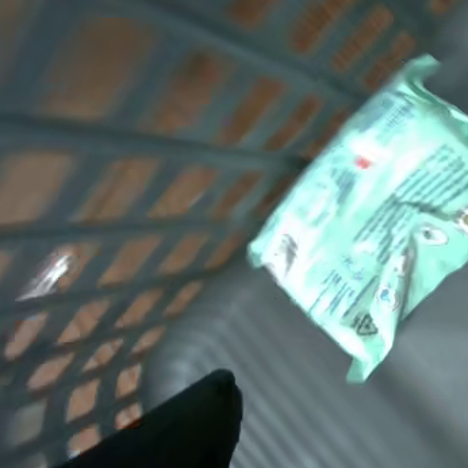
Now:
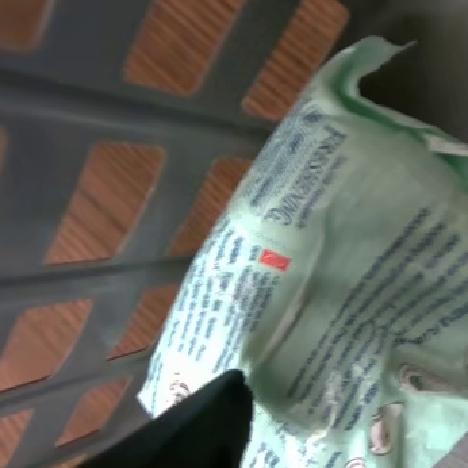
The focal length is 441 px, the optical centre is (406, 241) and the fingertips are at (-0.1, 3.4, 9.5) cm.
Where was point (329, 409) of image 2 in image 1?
[375, 250]
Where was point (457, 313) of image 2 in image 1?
[453, 195]
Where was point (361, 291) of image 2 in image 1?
[406, 183]
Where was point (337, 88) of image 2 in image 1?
[411, 81]
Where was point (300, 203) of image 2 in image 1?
[386, 134]
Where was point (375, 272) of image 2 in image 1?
[416, 173]
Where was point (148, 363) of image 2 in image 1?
[264, 221]
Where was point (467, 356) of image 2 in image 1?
[454, 217]
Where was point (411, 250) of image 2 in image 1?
[437, 162]
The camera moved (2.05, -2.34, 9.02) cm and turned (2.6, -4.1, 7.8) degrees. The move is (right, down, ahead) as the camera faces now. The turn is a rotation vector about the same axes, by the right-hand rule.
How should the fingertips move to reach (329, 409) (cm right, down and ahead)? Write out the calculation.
Match in image 1: (375, 250)
Lens distortion: small
Without the rotation = (375, 250) rotated by (-2.6, 4.1, -7.8) degrees = (409, 272)
Disparity in y = 272 − 409 = -137 px
Pixels from centre = 272 − 241 = 31 px
Depth = (focal length × move down − pixels from centre × move ahead) / disparity = (441 × (-2.34) − 31 × 9.02) / (-137) = (-1031.94 − 279.62) / (-137) = -1311.56 / (-137) = 9.6 cm
Right of the camera = (x − centre x) × depth / focal length = (329 − 406) × 9.6 / 441 = -1.7 cm
Down from the camera = (y − centre y) × depth / focal length = (409 − 241) × 9.6 / 441 = 3.7 cm
Offset = (right, down, depth) − fingertips = (-1.7, 3.7, 9.6) − (-0.1, 3.4, 9.5) = (-1.6, 0.3, 0.1) cm
Between the fingers? yes
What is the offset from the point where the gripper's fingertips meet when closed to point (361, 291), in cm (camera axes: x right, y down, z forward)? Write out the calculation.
Match in image 1: (406, 183)
Lens distortion: small
Without the rotation = (406, 183) rotated by (-2.6, 4.1, -7.8) degrees = (431, 201)
Disparity in y = 201 − 291 = -90 px
Pixels from centre = 201 − 241 = -40 px
Depth = (focal length × move down − pixels from centre × move ahead) / disparity = (441 × (-2.34) − (-40) × 9.02) / (-90) = (-1031.94 − (-360.8)) / (-90) = -671.14 / (-90) = 7.5 cm
Right of the camera = (x − centre x) × depth / focal length = (361 − 406) × 7.5 / 441 = -0.8 cm
Down from the camera = (y − centre y) × depth / focal length = (291 − 241) × 7.5 / 441 = 0.9 cm
Offset = (right, down, depth) − fingertips = (-0.8, 0.9, 7.5) − (-0.1, 3.4, 9.5) = (-0.7, -2.5, -2.0) cm
Between the fingers? no
